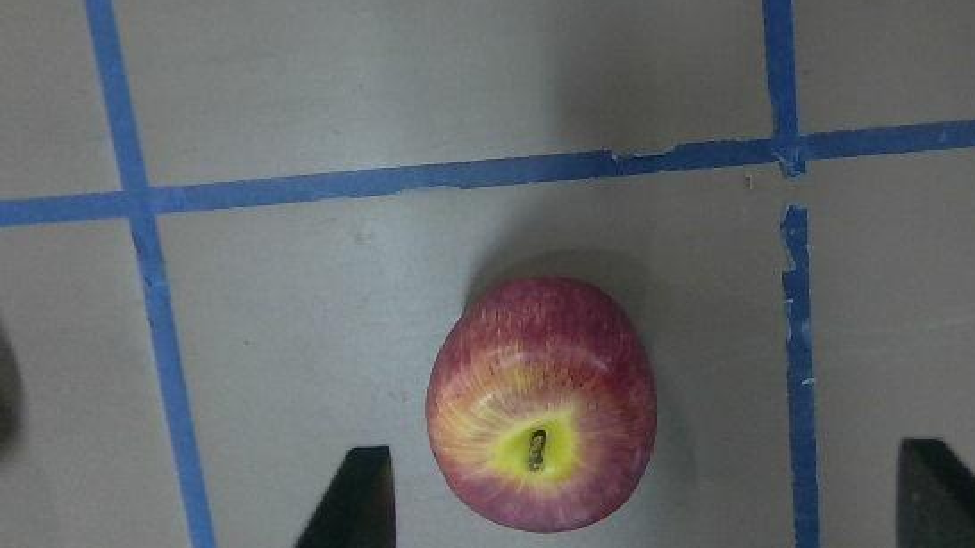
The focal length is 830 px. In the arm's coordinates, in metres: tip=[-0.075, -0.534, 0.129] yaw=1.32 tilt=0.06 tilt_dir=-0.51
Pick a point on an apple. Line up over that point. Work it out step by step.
Apple: pixel (541, 384)
Going straight down, the gripper lands at: (618, 249)
Error right in the image ≈ -0.026 m
Error up in the image ≈ -0.025 m
Image right, in the arm's axes = (cos(yaw), sin(yaw)) = (cos(1.32), sin(1.32)) = (0.248, 0.969)
Image up, in the arm's axes = (-sin(yaw), cos(yaw)) = (-0.969, 0.248)
Move = error right × image right + error up × image up = -0.026 × (0.248, 0.969) + (-0.025) × (-0.969, 0.248) = (0.018, -0.031) m
Goal = tip + move = (-0.075, -0.534) + (0.018, -0.031) = (-0.057, -0.565) m
Length of the move = √(0.018² + (-0.031)²) = 0.036 m
Lined up before moving (within 0.02 m)? 0.036 ≥ 0.02, so no
